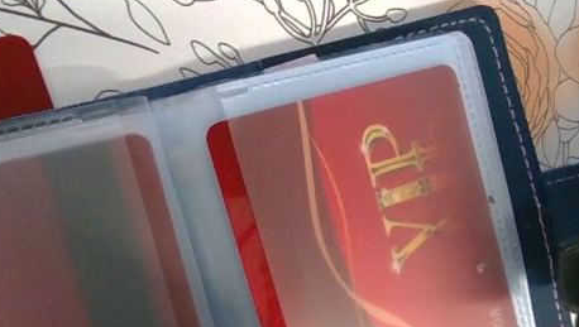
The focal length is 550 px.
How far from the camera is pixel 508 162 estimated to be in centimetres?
12.1

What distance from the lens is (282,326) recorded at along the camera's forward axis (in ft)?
0.32

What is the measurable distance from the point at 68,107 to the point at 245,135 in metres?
0.03

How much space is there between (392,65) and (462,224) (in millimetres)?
36

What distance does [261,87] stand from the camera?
0.10 meters

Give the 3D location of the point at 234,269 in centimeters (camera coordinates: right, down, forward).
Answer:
(-1.0, 1.9, 9.7)

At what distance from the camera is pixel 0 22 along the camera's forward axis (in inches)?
3.84

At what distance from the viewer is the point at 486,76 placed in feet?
0.40

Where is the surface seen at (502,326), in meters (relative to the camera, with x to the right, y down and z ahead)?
(0.045, 0.035, 0.115)

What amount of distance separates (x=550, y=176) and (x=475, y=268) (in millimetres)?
39

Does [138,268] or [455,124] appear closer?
[138,268]

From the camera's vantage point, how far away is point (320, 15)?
11.9cm

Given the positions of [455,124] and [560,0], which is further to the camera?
[560,0]

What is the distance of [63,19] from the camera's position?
0.10 meters

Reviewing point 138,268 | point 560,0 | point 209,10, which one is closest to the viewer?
point 138,268

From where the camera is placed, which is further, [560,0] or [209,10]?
[560,0]

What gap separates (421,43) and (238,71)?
38 millimetres

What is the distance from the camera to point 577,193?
134mm

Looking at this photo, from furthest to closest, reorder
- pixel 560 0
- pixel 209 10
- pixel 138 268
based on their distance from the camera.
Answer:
pixel 560 0 > pixel 209 10 > pixel 138 268

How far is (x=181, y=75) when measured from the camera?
0.354 feet

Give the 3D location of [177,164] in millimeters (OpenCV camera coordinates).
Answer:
(-19, 0, 94)

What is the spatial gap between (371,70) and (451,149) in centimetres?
2.4
